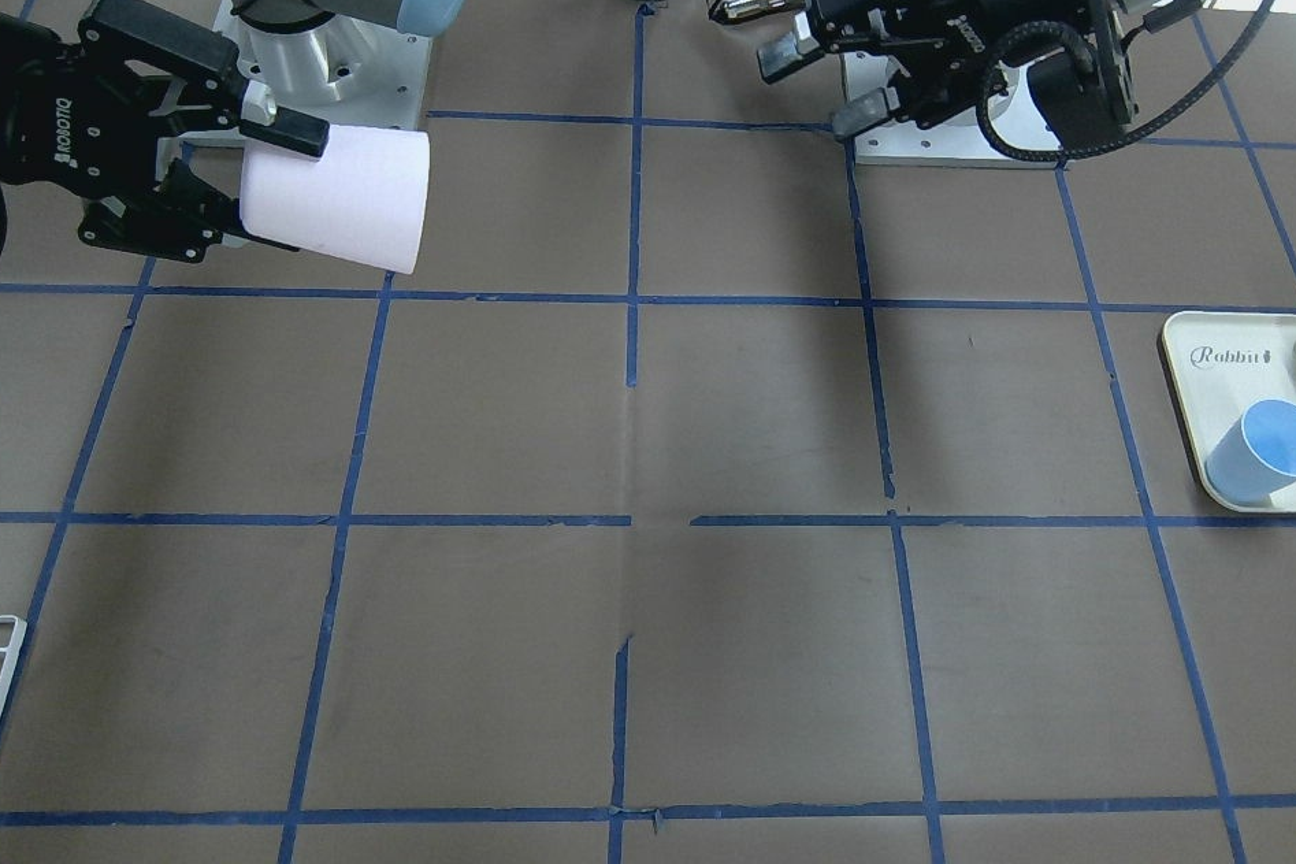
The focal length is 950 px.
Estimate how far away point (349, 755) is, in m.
0.741
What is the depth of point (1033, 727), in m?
0.776
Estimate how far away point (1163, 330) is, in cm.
97.0
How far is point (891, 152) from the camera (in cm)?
108.0
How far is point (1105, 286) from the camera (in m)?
1.003
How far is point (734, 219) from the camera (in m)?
1.030
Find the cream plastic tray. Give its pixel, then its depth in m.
(1221, 366), 0.959 m
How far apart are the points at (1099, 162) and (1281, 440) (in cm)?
38.1
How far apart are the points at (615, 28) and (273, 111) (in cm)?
76.9
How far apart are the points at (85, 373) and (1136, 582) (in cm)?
98.6
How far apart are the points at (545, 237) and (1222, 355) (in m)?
0.702
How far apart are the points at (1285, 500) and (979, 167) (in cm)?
46.4
